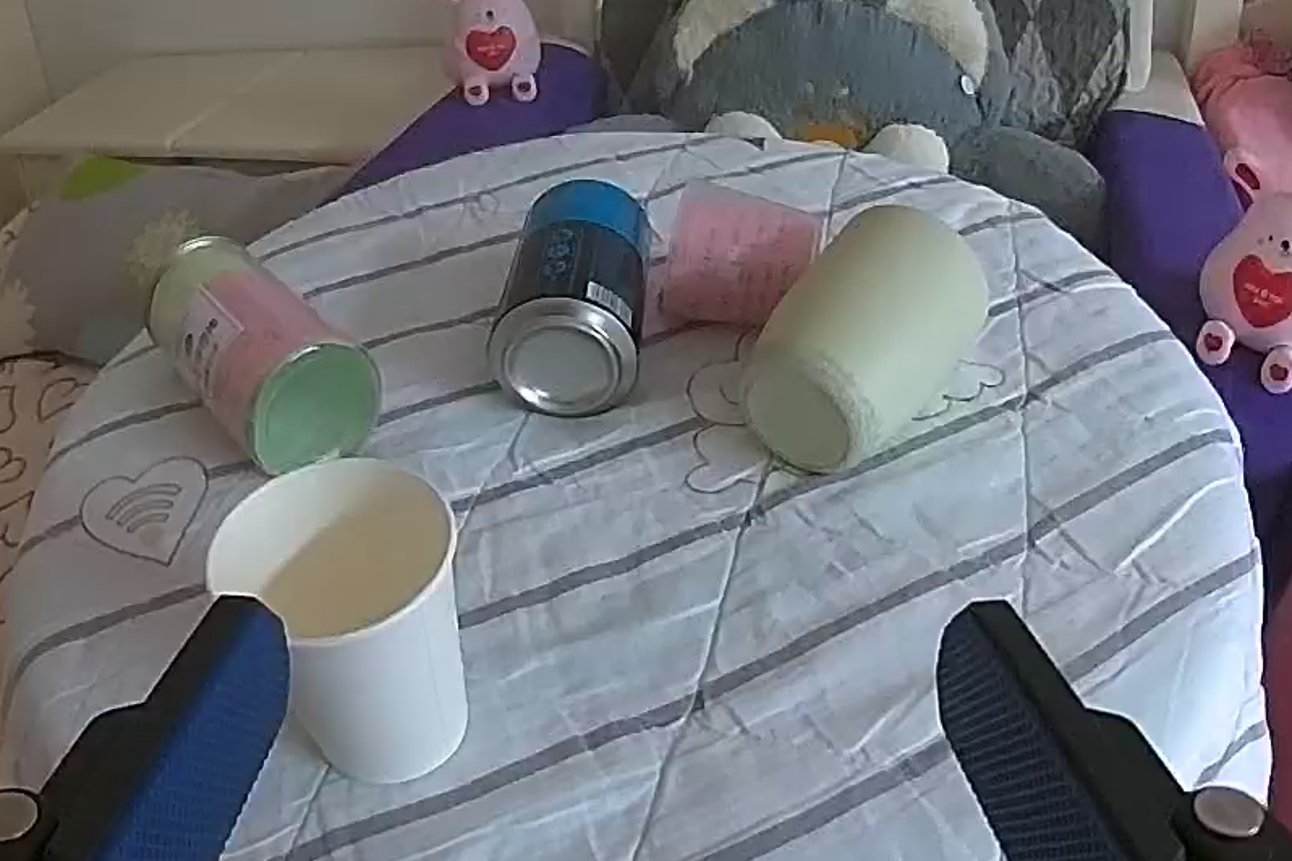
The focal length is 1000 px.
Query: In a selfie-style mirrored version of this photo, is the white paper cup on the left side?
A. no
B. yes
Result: A
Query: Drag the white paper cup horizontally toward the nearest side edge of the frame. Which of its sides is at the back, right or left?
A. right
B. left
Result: A
